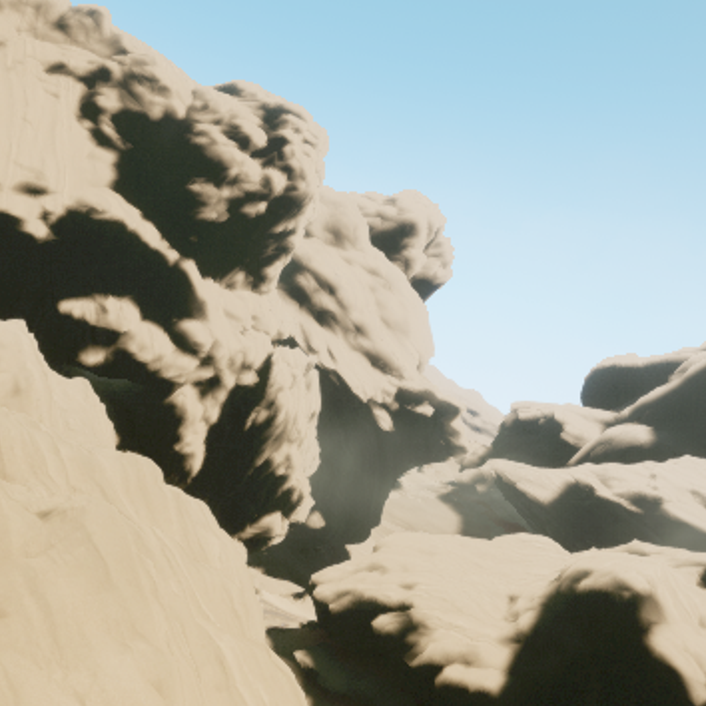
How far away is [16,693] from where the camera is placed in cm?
618

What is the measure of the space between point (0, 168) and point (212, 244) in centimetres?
1532

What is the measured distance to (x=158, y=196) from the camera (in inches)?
1715

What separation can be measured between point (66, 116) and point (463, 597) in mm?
39221

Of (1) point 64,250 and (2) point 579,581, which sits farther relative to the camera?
(1) point 64,250

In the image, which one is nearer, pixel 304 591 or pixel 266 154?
pixel 266 154

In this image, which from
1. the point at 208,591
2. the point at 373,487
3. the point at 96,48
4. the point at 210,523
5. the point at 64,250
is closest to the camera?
the point at 208,591

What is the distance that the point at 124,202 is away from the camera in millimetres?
41071

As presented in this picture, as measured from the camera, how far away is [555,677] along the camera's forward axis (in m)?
30.5

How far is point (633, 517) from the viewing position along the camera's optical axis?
68.1 m

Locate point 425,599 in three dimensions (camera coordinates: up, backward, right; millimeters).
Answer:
(-12495, -35291, 3437)

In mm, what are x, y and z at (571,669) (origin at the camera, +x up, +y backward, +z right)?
(-13374, -30621, 9066)

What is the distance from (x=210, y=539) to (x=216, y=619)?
3.58m

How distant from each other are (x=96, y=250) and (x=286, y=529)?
25431 millimetres

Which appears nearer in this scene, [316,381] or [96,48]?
[96,48]

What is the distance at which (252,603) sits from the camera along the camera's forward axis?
79.4 ft

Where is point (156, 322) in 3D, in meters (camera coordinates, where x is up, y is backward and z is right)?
(2.16, -41.34, -13.28)

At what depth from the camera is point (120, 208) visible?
39.7 m

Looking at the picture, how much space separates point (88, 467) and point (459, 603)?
956 inches

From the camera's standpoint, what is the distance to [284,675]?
1490 centimetres

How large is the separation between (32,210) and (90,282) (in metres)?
5.71

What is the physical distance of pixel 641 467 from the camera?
74.0 meters

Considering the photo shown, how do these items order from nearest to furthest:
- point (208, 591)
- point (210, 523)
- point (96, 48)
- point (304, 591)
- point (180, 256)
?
point (208, 591)
point (210, 523)
point (180, 256)
point (96, 48)
point (304, 591)
